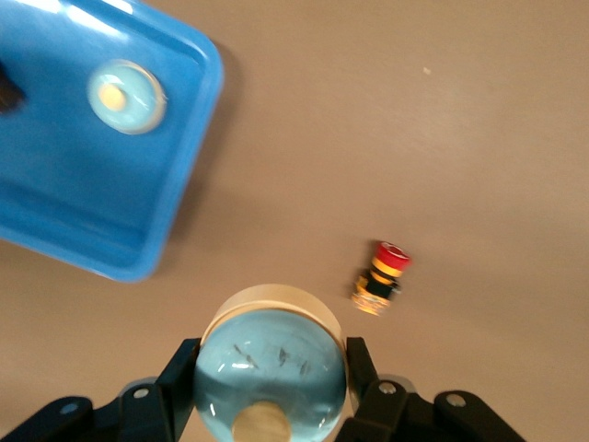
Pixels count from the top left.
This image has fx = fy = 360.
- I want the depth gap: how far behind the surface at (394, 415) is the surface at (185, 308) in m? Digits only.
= 0.328
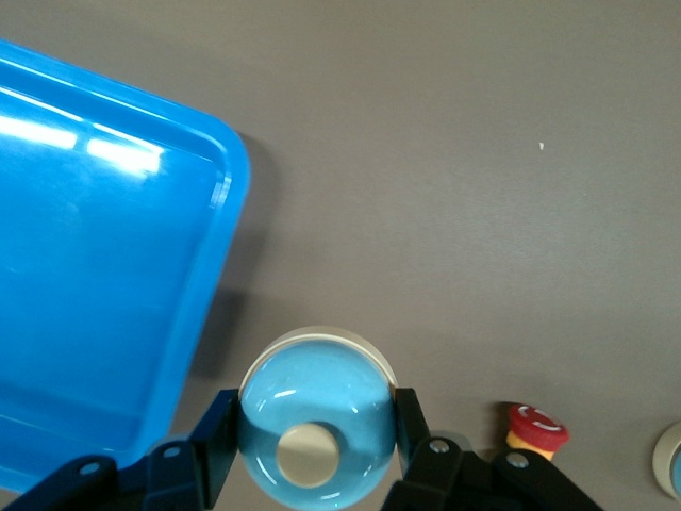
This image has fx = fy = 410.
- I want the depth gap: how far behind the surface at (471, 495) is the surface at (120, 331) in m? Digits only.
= 0.179
